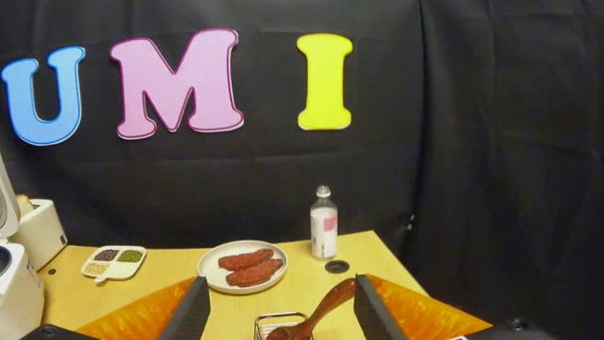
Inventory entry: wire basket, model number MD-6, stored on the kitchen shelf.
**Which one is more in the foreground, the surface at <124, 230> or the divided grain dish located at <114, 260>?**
I'd say the divided grain dish located at <114, 260>.

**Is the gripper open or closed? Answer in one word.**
Open

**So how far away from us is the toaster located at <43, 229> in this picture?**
About 0.543 metres from the camera.

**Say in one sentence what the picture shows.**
The picture shows a robot gripper's view of a table set with food and kitchen items in front of a black curtain.

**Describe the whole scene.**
A light wooden table holds a plate with reddish-brown food, a small divided dish, a bottle, and a brown utensil by a wire basket, with white appliances at the left edge. Behind it hangs a black cloth with large colourful letters on it. Two gripper fingers with orange parts reach in from the bottom.

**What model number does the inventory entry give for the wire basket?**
The model number is MD-6.

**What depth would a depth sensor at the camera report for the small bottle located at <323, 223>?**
It's 0.617 metres away.

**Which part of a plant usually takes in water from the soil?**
The roots usually take in water from the soil.

